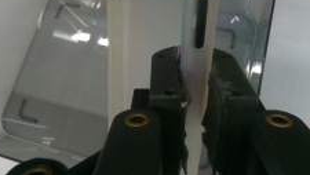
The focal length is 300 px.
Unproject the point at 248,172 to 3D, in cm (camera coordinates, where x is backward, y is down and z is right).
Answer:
(-7.6, 2.1, 2.3)

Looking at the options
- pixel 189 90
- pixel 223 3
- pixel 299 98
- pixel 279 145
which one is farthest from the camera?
pixel 223 3

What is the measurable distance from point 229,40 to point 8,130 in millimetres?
228

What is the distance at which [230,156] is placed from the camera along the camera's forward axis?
79mm

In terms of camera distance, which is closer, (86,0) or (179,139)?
(179,139)

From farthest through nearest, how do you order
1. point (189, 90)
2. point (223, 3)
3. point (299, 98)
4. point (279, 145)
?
point (223, 3)
point (299, 98)
point (189, 90)
point (279, 145)

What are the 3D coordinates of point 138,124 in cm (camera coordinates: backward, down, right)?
(-7.1, 0.9, -0.4)

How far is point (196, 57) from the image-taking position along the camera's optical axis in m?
0.082

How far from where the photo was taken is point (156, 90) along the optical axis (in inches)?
3.15

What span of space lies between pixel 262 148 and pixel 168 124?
24 millimetres

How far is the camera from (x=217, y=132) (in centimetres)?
7.9

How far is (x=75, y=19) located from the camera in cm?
31.2

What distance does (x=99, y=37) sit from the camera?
0.301m

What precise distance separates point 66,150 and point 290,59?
0.216 metres

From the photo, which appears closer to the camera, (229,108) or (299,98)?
(229,108)

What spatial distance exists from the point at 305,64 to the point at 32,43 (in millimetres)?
269

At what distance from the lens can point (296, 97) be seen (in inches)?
9.91

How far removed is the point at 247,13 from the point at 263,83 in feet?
0.226

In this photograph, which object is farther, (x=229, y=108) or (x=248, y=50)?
(x=248, y=50)

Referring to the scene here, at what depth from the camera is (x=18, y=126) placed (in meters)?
0.296

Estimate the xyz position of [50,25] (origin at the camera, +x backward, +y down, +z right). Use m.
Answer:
(-0.318, -0.067, -0.112)

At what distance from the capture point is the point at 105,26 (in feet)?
0.994
